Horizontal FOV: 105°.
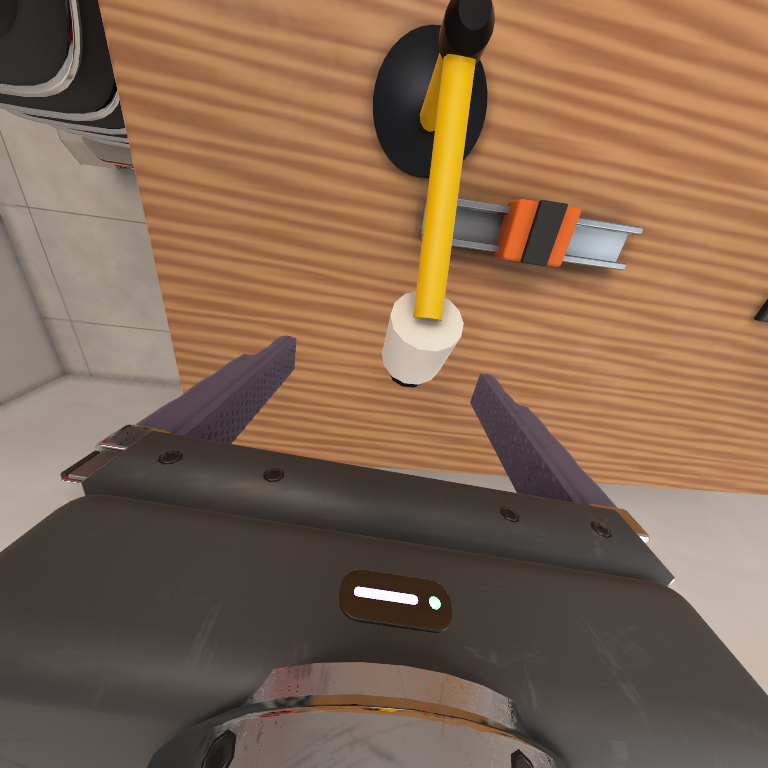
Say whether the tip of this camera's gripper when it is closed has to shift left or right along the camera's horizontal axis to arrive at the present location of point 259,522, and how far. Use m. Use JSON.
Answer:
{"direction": "left", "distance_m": 0.026}

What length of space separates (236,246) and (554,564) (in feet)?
1.408

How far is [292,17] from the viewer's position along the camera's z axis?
0.277 m

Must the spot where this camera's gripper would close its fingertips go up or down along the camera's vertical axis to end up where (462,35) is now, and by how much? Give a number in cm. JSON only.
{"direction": "up", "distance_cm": 20.3}

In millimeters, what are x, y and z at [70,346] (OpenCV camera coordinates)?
(-1317, -158, 1233)

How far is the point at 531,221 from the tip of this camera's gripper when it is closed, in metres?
0.257

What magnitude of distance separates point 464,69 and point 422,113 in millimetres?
105

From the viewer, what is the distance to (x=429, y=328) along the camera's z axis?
216 millimetres

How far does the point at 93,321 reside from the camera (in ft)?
3.899

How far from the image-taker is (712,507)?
1066 millimetres

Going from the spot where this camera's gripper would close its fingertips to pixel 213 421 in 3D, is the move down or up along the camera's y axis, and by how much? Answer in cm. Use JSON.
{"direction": "down", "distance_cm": 2.3}

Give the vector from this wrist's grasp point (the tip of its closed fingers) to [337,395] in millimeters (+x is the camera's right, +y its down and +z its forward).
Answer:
(-76, 27, 262)

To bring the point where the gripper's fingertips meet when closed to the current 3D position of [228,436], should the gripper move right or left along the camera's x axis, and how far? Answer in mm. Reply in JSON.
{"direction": "left", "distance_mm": 67}

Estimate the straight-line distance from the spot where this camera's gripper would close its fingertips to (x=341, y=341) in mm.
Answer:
235

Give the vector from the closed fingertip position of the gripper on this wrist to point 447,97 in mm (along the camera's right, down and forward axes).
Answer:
(40, -180, -15)

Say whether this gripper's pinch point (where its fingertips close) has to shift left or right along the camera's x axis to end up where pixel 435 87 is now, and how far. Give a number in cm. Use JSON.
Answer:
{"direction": "right", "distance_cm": 3.9}

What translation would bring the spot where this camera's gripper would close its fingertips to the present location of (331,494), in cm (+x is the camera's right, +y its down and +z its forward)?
(-1.4, 3.5, -14.0)

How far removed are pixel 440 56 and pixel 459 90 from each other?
4.7 centimetres

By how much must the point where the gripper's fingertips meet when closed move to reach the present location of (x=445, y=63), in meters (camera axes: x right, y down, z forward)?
(0.039, -0.203, -0.014)

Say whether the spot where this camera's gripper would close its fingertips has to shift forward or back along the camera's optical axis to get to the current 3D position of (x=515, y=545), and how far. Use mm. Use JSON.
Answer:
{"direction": "back", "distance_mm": 143}
